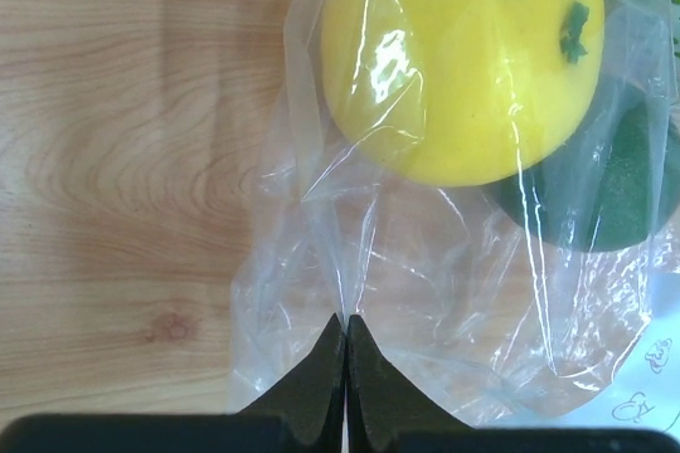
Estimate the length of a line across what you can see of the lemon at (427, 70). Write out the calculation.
Actual size ≈ 8.3 cm
Endpoints: (323, 70), (598, 70)
Size in pixels = 598 - 323 = 275 px
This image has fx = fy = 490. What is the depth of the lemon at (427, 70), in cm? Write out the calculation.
Distance from the camera = focal length · actual size / size in pixels = 490 · 8.3 / 275 = 14.8 cm
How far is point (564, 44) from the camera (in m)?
0.14
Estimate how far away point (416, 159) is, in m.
0.15
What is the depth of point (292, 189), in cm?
17.3
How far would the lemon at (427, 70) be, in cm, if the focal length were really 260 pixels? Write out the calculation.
Distance from the camera = focal length · actual size / size in pixels = 260 · 8.3 / 275 = 7.8 cm
